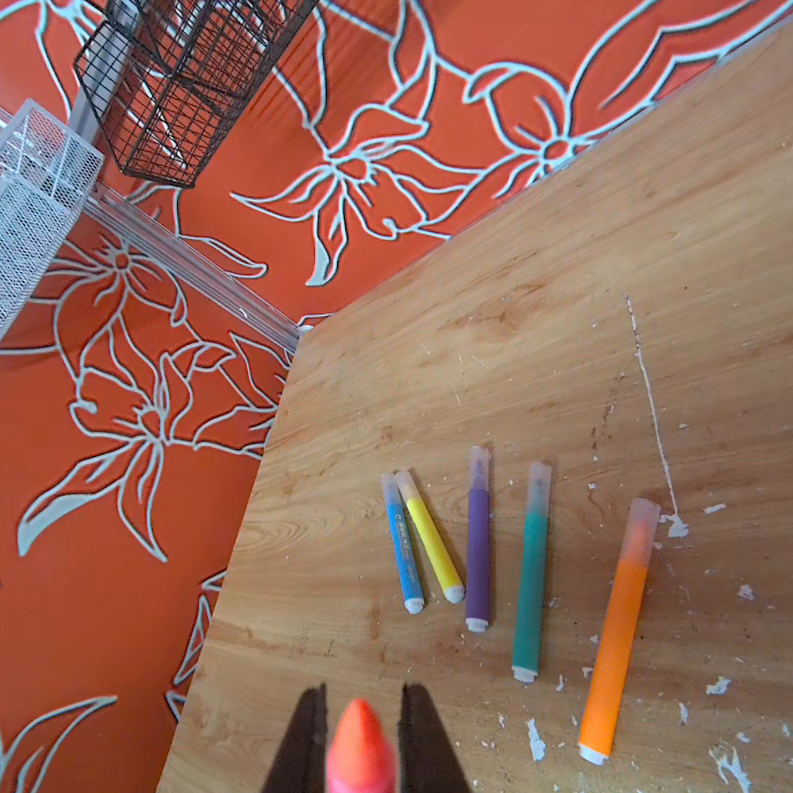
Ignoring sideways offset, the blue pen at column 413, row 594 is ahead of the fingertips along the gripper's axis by 23.2 centimetres.
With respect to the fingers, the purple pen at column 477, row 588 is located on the right.
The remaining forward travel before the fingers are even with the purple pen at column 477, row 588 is 20.2 centimetres.
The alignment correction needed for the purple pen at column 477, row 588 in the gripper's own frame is 8.3 centimetres to the right and 16.4 centimetres down.
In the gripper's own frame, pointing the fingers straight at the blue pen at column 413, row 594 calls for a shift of 4.2 centimetres to the right and 19.8 centimetres down.
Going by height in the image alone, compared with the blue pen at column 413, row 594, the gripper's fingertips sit lower.
